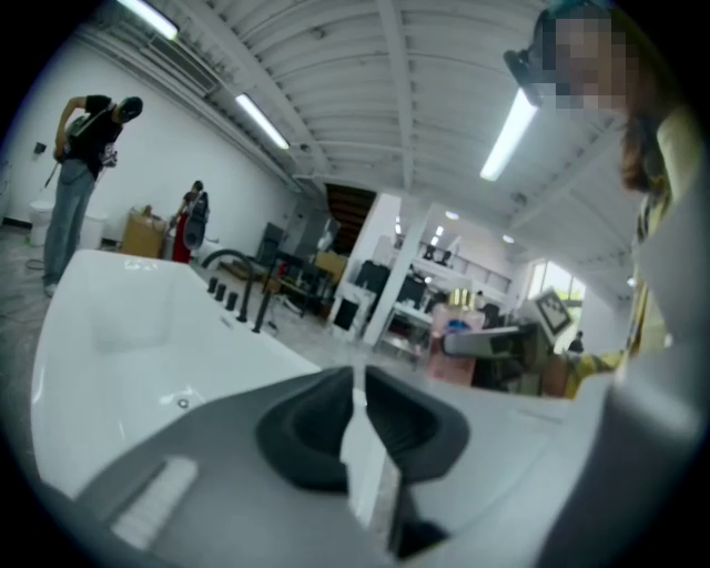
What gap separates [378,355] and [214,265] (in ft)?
10.84

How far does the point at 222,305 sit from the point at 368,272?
2.47 metres

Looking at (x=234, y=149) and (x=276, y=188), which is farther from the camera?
(x=276, y=188)

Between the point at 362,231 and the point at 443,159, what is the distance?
1784 millimetres

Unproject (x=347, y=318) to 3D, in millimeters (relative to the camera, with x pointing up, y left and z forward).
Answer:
(-481, 120, 2307)

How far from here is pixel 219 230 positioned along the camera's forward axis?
281.8cm

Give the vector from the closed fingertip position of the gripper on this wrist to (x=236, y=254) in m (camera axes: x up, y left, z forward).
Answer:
(0.163, 0.443, 0.420)

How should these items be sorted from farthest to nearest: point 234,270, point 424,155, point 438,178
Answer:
point 234,270 > point 438,178 > point 424,155

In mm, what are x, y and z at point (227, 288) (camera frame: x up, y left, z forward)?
(-67, 1979, 2215)

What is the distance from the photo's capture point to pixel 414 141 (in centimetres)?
173.3

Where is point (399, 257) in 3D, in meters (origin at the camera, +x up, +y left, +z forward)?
(0.436, -0.709, 2.654)

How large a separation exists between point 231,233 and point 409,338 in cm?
420.6

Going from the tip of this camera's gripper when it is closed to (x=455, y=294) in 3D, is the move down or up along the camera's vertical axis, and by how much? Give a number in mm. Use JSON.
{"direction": "up", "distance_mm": 40}

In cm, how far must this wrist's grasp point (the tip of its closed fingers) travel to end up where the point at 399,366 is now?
238.2

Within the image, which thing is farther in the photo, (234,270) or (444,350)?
(234,270)

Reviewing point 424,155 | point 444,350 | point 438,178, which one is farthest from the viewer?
point 438,178

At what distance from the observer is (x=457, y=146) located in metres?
1.52

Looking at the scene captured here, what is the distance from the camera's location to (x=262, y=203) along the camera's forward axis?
352.2cm

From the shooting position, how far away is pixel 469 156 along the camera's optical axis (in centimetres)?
157.1

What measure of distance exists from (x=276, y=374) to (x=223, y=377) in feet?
0.56

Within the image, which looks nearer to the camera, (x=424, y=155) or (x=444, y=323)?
(x=444, y=323)

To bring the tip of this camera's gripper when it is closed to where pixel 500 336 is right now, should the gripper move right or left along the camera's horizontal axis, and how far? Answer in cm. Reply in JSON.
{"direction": "right", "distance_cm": 15.3}

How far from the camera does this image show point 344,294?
2343 millimetres

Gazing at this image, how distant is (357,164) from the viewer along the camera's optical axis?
2730mm

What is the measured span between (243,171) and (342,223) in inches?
104.49

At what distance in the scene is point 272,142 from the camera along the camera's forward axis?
256.3 cm

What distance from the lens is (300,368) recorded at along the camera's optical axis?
0.53m
